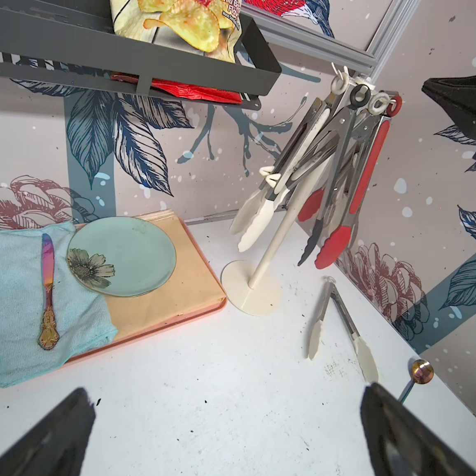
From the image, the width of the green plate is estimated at 197 millimeters.
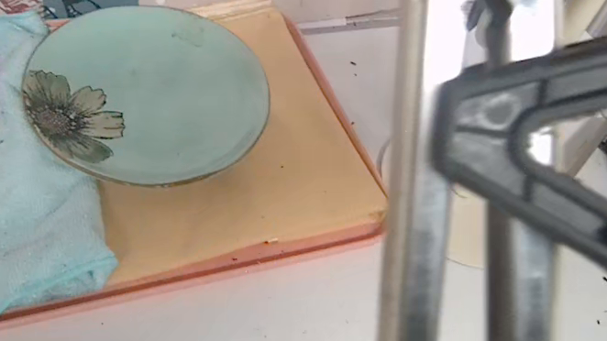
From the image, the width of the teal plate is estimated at 194 millimeters.
